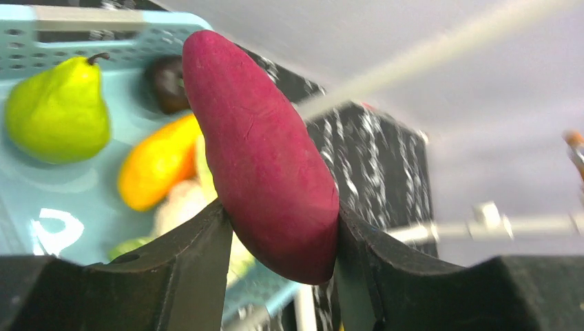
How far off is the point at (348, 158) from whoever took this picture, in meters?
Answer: It's about 0.564 m away.
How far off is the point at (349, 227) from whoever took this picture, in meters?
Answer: It's about 0.104 m away.
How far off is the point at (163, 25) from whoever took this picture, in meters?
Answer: It's about 0.276 m away.
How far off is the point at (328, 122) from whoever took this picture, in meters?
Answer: It's about 0.545 m away.
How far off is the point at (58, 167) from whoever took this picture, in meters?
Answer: It's about 0.265 m away.
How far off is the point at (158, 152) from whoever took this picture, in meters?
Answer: It's about 0.270 m away.
